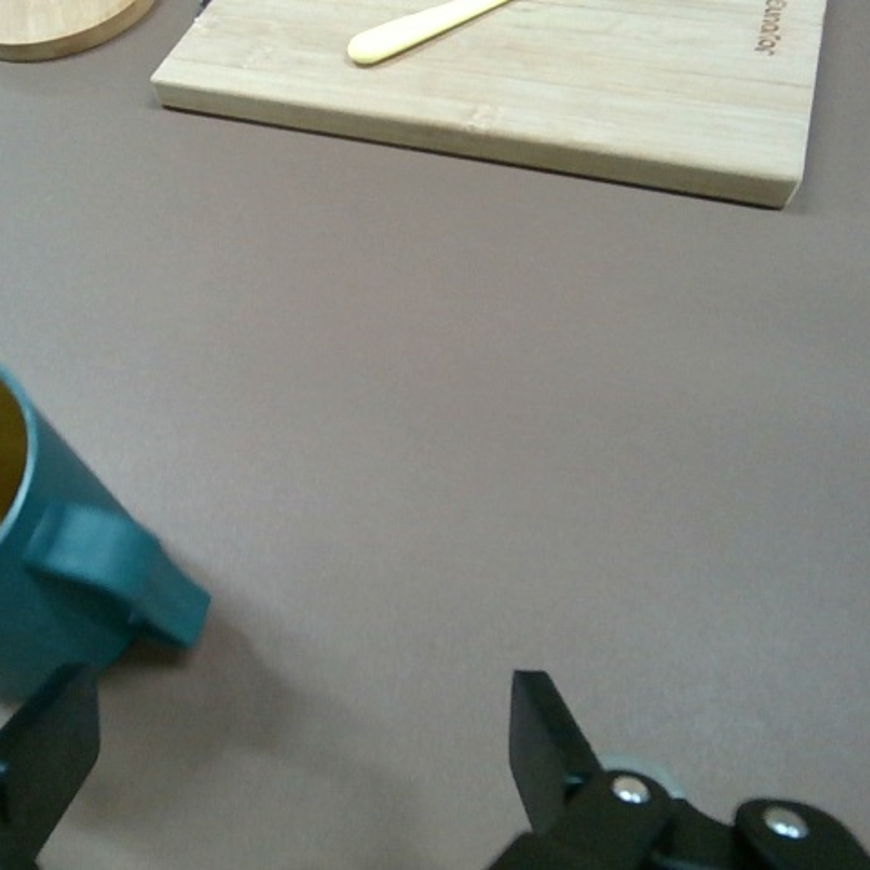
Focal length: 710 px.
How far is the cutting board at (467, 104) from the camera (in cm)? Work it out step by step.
Physical size ≈ 32.6 cm
Endpoints: (164, 104), (811, 104)
Size in the image = 811 − 164 = 647 px
Distance from the camera = focal length × physical size / size in the image = 710 × 32.6 / 647 = 35.8 cm
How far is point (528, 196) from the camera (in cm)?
33.2
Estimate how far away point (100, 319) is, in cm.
32.3
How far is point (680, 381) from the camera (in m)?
0.27
